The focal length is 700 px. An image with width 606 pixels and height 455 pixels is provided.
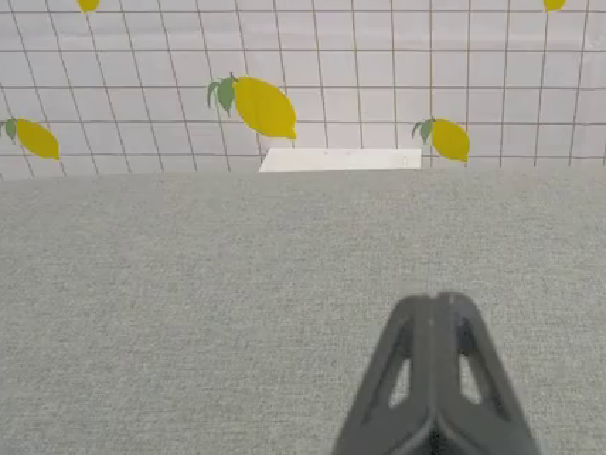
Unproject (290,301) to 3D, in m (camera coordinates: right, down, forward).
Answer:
(-0.005, 0.035, 0.332)

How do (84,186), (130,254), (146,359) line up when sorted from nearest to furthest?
(146,359), (130,254), (84,186)

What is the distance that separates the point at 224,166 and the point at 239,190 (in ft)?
1.948

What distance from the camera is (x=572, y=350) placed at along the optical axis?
276 millimetres

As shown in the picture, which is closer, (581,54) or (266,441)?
(266,441)

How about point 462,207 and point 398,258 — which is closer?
point 398,258

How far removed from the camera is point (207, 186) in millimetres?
468

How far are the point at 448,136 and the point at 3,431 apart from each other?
766mm

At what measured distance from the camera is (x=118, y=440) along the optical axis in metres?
0.274

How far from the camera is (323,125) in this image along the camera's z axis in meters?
0.976

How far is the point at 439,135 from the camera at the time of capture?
3.134ft

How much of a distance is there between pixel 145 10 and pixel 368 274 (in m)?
0.701

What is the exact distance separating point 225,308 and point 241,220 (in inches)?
3.45

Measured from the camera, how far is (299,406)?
0.274m

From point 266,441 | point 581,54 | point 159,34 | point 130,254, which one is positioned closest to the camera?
point 266,441

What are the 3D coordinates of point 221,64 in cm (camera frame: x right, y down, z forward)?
(-10.5, -21.6, 95.6)

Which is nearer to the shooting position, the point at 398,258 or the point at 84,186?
the point at 398,258

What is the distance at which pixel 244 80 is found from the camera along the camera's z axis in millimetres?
962

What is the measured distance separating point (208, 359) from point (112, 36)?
75.2cm

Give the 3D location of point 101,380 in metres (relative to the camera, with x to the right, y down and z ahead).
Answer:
(-0.085, 0.065, 0.305)

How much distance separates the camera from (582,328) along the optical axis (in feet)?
0.945

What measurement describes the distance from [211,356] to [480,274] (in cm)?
13.3

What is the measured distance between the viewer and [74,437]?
279mm
